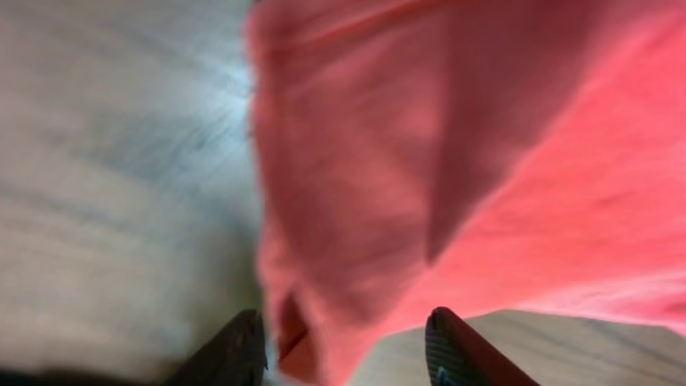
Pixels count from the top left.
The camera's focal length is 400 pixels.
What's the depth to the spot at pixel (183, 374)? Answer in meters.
0.063 m
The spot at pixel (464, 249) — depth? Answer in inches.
6.9 in
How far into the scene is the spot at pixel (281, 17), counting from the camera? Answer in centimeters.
12.5 cm
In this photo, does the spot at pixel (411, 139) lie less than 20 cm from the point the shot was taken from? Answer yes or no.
yes
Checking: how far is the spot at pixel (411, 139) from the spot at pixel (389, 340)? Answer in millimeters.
122 mm
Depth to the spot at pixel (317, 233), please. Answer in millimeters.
166 mm
